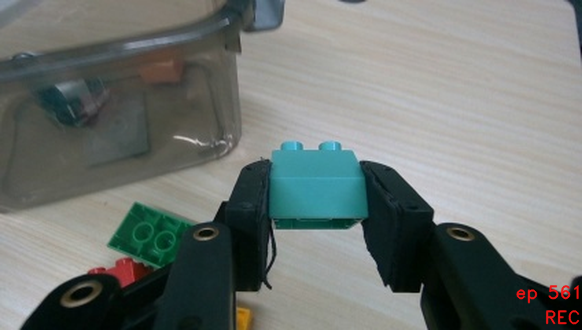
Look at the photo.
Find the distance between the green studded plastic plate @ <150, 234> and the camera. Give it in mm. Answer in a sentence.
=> It's 196 millimetres away.
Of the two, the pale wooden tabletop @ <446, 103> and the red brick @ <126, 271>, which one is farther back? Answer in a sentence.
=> The pale wooden tabletop is further away.
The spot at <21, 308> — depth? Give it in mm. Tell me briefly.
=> 188 millimetres.
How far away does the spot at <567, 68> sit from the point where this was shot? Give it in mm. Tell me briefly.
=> 295 millimetres from the camera.
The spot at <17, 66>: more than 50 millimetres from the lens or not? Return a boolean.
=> True
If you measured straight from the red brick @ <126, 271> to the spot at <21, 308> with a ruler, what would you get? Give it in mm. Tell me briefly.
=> 86 millimetres or so.
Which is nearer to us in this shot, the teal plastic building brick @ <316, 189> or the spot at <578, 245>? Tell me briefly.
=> Should be the teal plastic building brick @ <316, 189>.
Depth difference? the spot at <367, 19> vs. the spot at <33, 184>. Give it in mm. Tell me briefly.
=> Looks like 101 millimetres.
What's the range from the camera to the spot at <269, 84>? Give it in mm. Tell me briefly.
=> Around 279 millimetres.
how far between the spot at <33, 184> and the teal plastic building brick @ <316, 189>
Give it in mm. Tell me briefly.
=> Roughly 242 millimetres.
